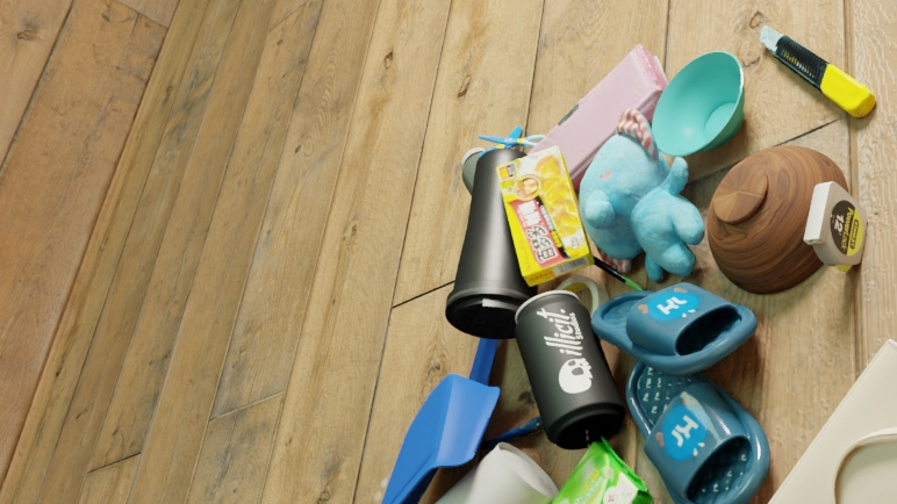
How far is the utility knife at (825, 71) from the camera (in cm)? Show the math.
Edge pixels: (761, 28), (871, 111)
Real size parallel to the image plane ≈ 13.5 cm
Apparent size = √((871 − 761)² + (111 − 28)²) = 138 px
Focal length ≈ 1070 px
Depth = focal length × real size / apparent size = 1070 × 13.5 / 138 = 104.7 cm
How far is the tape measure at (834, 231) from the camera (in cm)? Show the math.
Edge pixels: (834, 181), (834, 266)
Real size parallel to the image plane ≈ 7.3 cm
Apparent size = 266 − 181 = 85 px
Depth = focal length × real size / apparent size = 1070 × 7.3 / 85 = 91.9 cm
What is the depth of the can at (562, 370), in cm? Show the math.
Edge pixels: (538, 294), (588, 446)
Real size parallel to the image plane ≈ 16.0 cm
Apparent size = √((588 − 538)² + (446 − 294)²) = 160 px
Depth = focal length × real size / apparent size = 1070 × 16.0 / 160 = 107.0 cm
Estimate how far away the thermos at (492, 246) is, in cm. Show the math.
Edge pixels: (518, 148), (478, 337)
Real size parallel to the image plane ≈ 22.0 cm
Apparent size = √((518 − 478)² + (337 − 148)²) = 193 px
Depth = focal length × real size / apparent size = 1070 × 22.0 / 193 = 122.0 cm
